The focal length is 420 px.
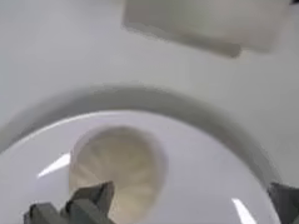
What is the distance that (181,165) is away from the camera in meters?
0.382

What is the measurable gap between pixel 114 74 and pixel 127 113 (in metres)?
0.043

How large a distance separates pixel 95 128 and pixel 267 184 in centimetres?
17.0

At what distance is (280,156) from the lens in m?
0.394

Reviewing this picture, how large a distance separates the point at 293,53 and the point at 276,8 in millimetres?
217

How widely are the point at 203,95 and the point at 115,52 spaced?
0.304ft

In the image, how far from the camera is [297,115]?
396 mm

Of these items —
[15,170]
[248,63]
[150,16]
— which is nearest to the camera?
[150,16]

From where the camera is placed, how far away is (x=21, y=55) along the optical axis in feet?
1.279

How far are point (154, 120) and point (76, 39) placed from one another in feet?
0.351

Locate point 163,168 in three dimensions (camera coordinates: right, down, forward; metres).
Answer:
(0.013, 0.051, 0.382)

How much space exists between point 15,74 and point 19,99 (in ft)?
0.077

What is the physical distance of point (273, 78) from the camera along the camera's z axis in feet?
1.303

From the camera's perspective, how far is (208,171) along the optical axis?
0.382 meters

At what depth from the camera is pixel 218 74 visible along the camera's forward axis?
0.395 m

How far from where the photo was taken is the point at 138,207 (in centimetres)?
38.2

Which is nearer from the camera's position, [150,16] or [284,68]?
[150,16]

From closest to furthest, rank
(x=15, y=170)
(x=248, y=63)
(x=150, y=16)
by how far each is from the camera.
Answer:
1. (x=150, y=16)
2. (x=15, y=170)
3. (x=248, y=63)

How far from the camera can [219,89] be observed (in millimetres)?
395

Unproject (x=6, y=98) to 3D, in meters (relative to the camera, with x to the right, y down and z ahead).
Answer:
(-0.130, -0.013, 0.387)

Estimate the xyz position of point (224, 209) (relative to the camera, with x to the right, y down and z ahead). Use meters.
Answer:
(0.070, 0.090, 0.383)
